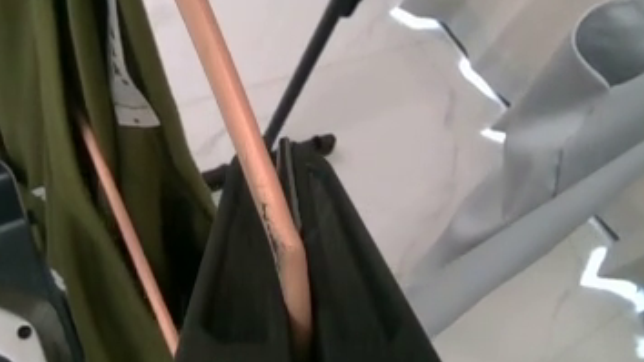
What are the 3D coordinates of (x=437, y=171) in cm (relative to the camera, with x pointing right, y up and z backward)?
(26.5, 2.3, -143.8)

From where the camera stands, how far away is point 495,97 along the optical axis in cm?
161.4

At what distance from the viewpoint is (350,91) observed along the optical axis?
147.5cm

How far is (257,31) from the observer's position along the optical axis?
1453mm

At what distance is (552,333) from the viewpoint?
1310 millimetres

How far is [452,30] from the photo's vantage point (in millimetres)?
1694

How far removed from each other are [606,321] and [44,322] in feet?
4.361

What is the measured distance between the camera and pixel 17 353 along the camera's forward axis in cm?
29.3

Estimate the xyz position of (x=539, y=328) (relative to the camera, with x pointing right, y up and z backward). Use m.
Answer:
(0.446, -0.306, -1.306)

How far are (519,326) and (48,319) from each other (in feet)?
3.763

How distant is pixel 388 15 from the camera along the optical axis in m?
1.669

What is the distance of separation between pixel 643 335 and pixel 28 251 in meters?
1.397

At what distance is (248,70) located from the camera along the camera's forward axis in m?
1.383

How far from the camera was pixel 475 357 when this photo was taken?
121.6cm

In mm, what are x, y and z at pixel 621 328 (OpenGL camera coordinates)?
(638, -318, -1377)

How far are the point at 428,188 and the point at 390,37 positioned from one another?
0.462m
